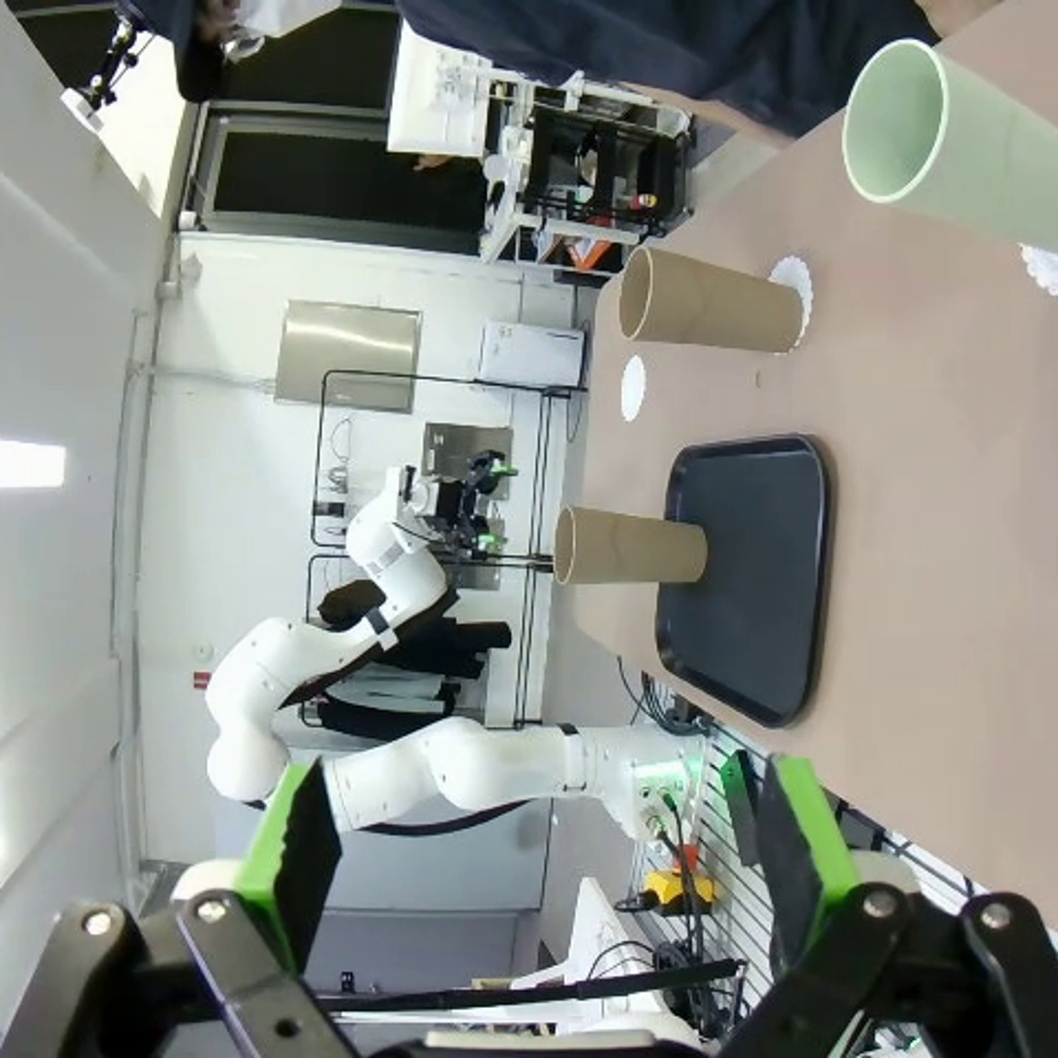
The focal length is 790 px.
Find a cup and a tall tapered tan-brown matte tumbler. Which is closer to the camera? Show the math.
Cup: at (942, 144), depth: about 27.6 cm
Tall tapered tan-brown matte tumbler: at (602, 549), depth: about 81.9 cm
Comparison: 27.6 < 81.9
Closer: cup
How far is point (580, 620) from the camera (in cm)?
131.7
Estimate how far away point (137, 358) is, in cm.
423.7
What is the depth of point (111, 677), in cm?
423.2
